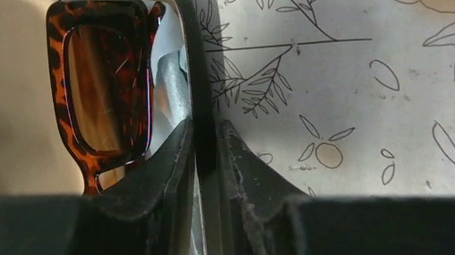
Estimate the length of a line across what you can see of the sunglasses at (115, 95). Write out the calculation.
Physical size ≈ 3.5 cm
Edge pixels: (51, 89), (150, 99)
Apparent size = √((150 − 51)² + (99 − 89)²) = 100 px
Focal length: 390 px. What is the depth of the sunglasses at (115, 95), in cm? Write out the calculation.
Depth = focal length × physical size / apparent size = 390 × 3.5 / 100 = 13.7 cm
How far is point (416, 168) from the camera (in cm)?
11.3
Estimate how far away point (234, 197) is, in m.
0.08
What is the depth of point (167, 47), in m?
0.14
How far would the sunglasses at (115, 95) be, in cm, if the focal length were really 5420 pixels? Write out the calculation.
Depth = focal length × physical size / apparent size = 5420 × 3.5 / 100 = 189.7 cm
